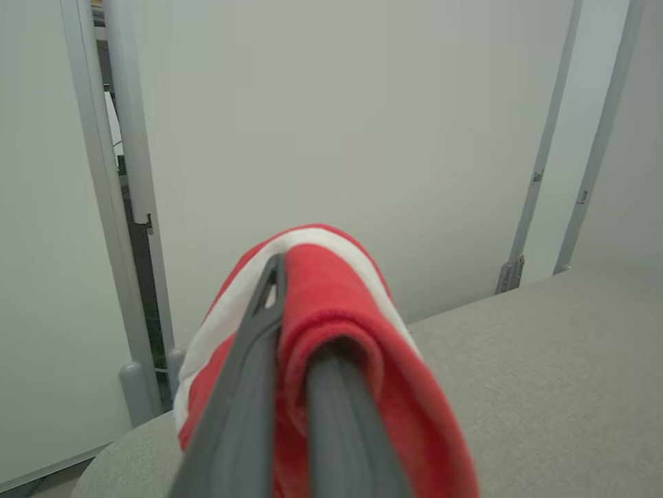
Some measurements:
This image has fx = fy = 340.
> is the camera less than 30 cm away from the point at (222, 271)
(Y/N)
N
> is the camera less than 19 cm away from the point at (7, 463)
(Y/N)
N
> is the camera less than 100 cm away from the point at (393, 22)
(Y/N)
Y
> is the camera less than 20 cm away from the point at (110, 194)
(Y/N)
N
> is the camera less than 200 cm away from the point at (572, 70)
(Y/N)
Y
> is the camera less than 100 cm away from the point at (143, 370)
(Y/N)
Y
